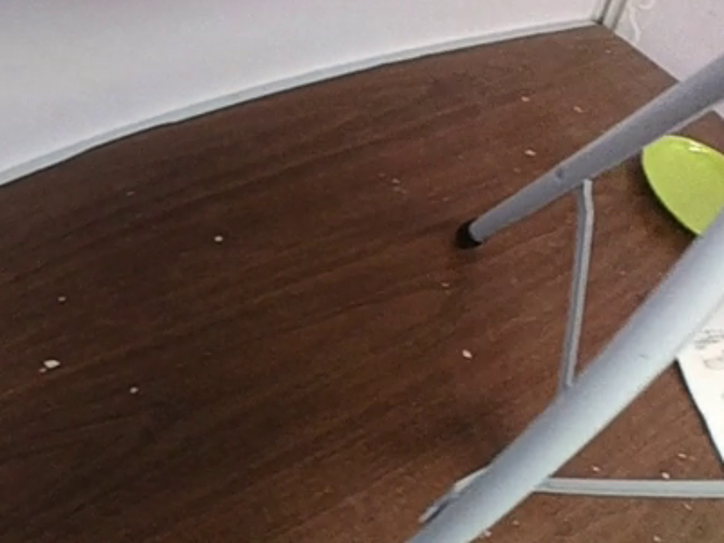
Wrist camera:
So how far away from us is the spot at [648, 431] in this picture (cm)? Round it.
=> Its depth is about 36 cm.
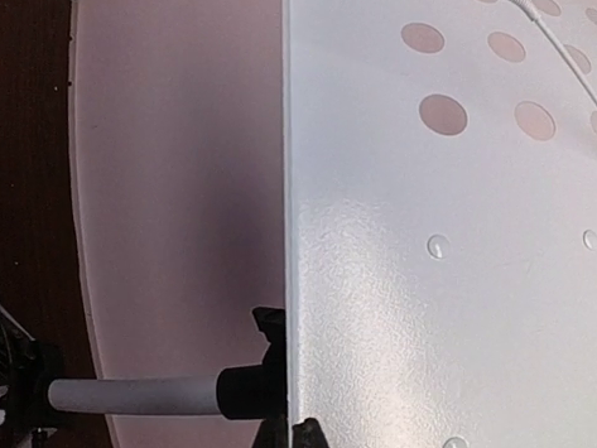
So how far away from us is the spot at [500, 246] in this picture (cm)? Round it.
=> Its depth is about 13 cm.
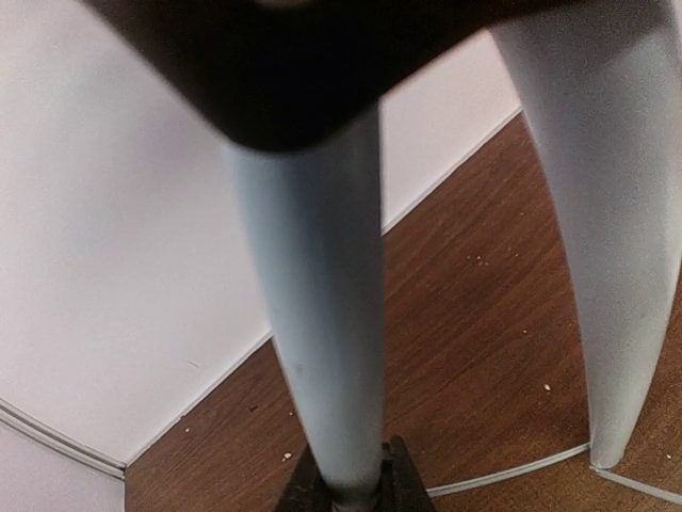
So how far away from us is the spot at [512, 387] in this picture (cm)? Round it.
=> Its depth is about 25 cm.
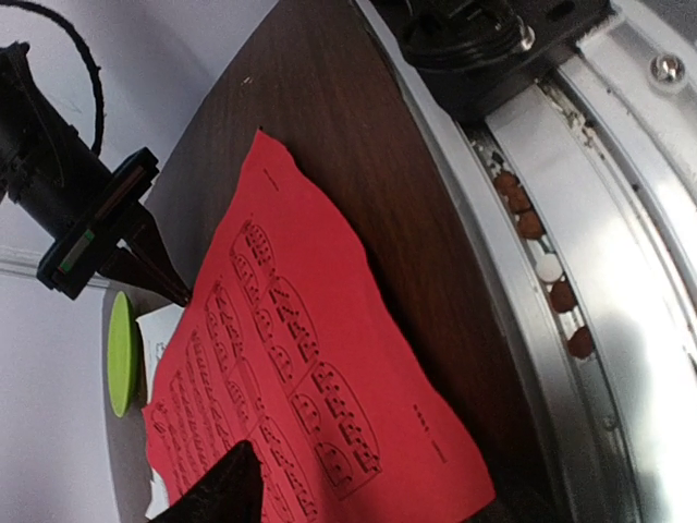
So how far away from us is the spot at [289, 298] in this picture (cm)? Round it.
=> Its depth is about 16 cm.
